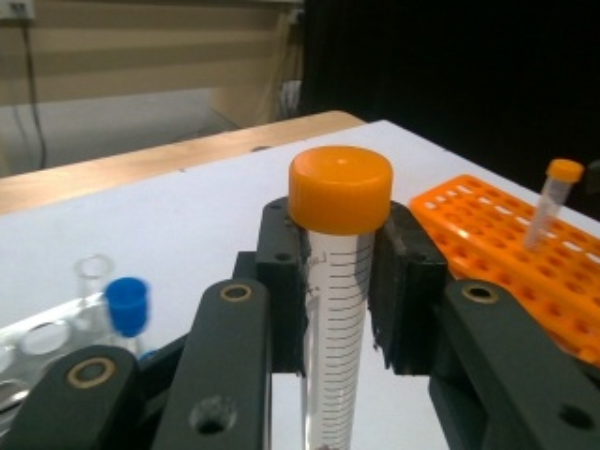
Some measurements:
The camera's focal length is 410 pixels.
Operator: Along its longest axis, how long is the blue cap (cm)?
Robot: 2.3
